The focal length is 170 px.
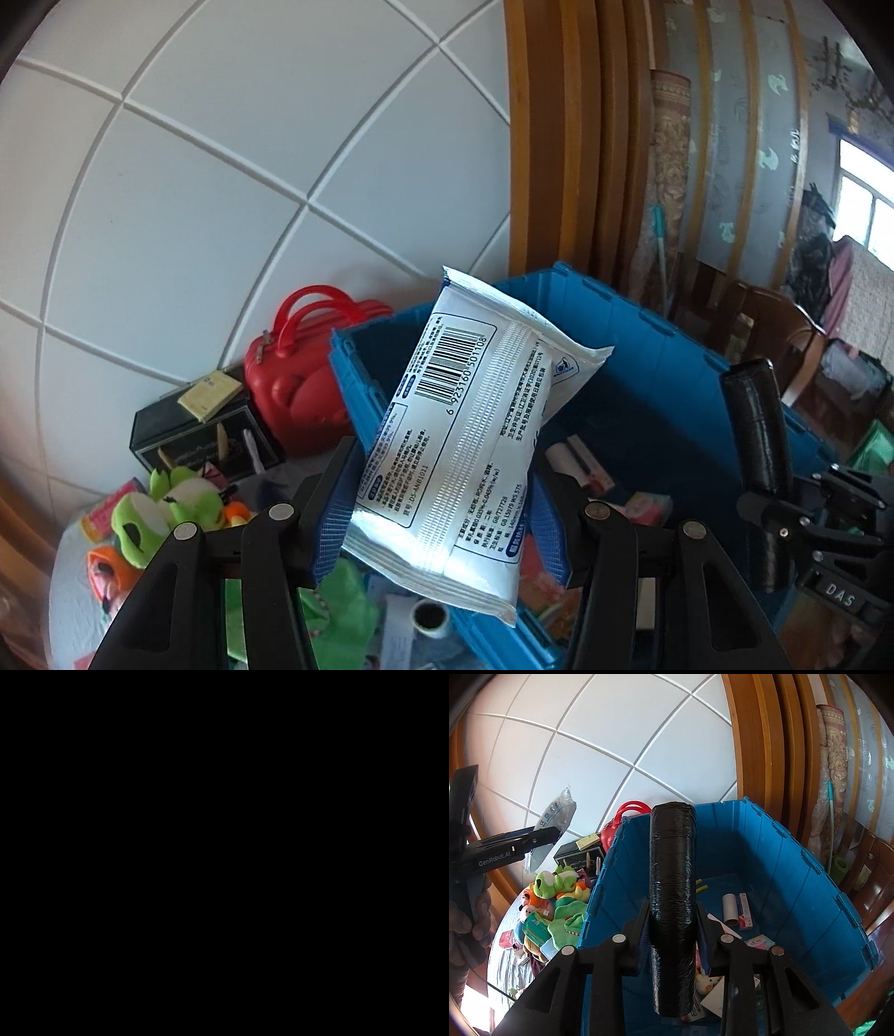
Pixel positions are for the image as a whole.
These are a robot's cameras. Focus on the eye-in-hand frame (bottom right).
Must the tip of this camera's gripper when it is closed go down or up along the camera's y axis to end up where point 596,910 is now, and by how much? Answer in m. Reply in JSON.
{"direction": "down", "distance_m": 0.036}

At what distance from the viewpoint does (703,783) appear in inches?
21.95

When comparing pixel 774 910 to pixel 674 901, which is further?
pixel 774 910

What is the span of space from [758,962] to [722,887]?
0.498 m

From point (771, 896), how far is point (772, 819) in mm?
181

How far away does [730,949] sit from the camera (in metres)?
0.071

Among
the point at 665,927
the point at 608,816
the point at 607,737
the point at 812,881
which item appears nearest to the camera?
the point at 665,927

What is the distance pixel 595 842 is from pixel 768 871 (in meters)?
0.602

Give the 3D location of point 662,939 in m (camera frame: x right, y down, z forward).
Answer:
(-0.006, 0.049, 0.099)

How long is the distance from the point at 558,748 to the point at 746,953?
0.781 m

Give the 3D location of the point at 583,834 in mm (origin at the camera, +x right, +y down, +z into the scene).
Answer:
(-405, -126, 709)

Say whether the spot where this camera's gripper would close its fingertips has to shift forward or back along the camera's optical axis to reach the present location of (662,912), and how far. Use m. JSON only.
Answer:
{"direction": "back", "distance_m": 0.026}

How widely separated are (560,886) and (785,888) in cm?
66.9

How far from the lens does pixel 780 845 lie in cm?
29.6

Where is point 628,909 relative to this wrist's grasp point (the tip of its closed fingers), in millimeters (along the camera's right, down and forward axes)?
(-85, 56, 188)

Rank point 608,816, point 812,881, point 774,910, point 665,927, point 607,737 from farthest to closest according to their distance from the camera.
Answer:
point 608,816 → point 607,737 → point 774,910 → point 812,881 → point 665,927

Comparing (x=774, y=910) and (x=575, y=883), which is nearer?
(x=774, y=910)

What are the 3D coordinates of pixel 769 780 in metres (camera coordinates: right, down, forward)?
(0.310, -0.256, 0.435)

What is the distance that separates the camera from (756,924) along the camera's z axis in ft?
1.412

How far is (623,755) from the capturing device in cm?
52.4

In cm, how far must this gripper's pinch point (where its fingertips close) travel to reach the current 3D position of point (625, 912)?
20.3

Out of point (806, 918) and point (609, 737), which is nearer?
point (806, 918)

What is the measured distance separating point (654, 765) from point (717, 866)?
16.50 inches

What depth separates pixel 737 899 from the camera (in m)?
0.483

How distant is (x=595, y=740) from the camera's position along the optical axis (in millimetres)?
470

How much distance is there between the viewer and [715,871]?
571 millimetres

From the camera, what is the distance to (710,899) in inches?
20.57
